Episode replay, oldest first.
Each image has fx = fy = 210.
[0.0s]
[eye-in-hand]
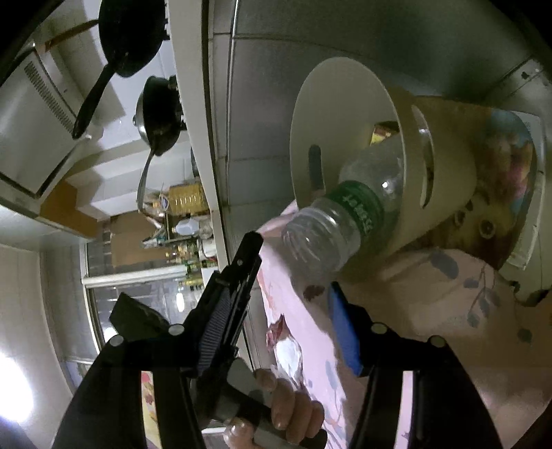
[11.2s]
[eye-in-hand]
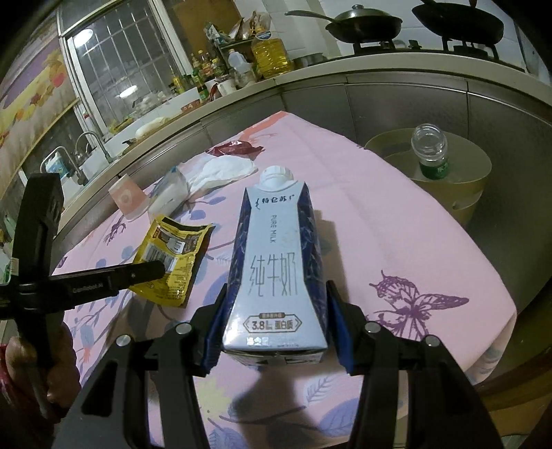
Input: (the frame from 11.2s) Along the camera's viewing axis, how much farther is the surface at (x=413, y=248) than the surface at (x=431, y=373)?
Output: Around 80 millimeters
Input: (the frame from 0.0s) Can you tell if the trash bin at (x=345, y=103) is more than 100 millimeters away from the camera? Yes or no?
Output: Yes
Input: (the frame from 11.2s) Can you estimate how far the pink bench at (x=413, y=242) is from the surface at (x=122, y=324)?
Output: Around 291 millimeters
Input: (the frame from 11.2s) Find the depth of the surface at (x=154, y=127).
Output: Around 854 millimeters
